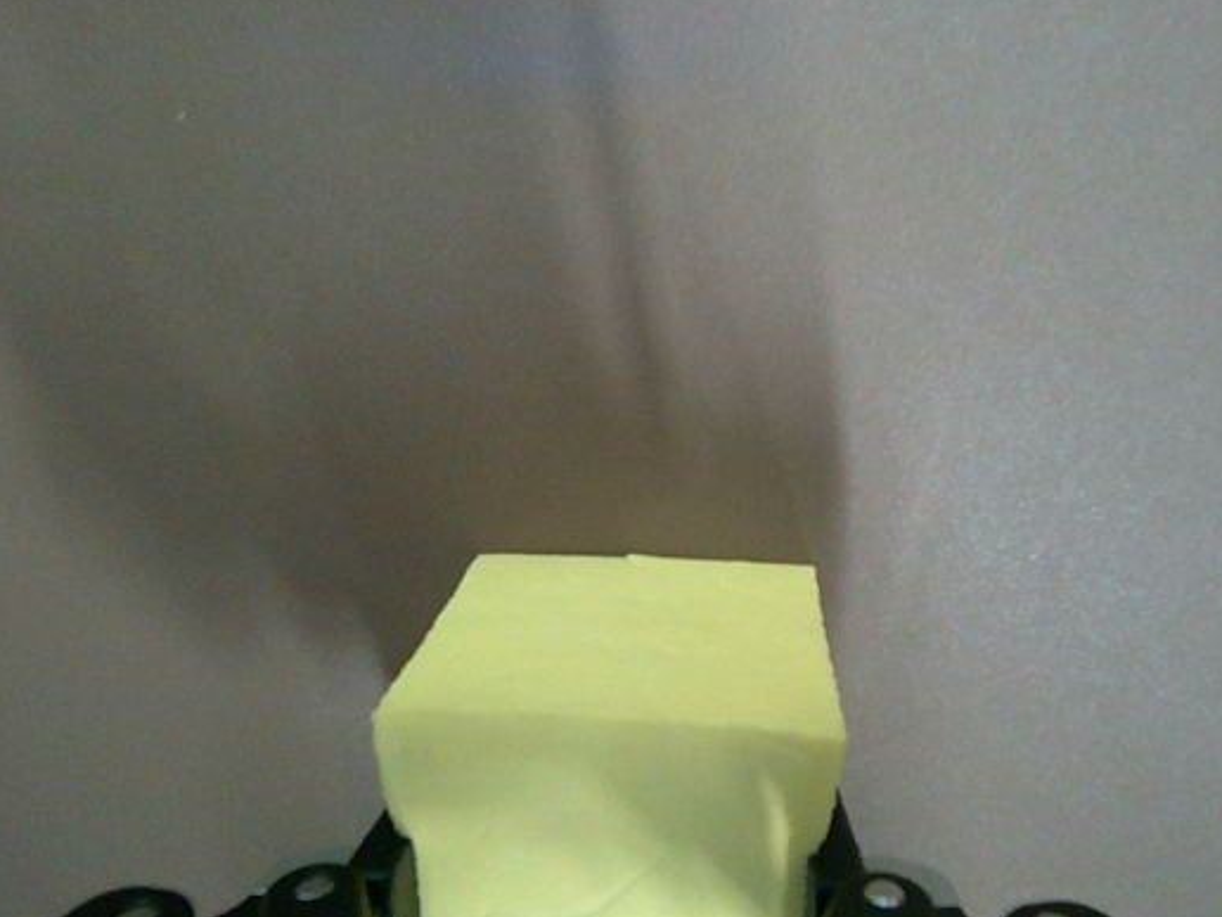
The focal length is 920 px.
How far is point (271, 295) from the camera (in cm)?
16.4
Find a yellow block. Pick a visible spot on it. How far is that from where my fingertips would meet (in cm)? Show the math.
Where the fingertips would meet: pixel (624, 835), depth ≈ 16.4 cm
Yellow block: pixel (609, 733), depth ≈ 12.0 cm
Forward = object depth − fingertip depth = 12.0 − 16.4 = -4.4 cm
Right of the fingertips ≈ 0.1 cm
Down from the fingertips ≈ -3.0 cm
Distance = √(forward² + right² + down²) = √((-4.4)² + 0.1² + (-3.0)²) = 5.3 cm
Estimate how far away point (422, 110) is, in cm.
15.3
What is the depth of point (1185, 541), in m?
0.164
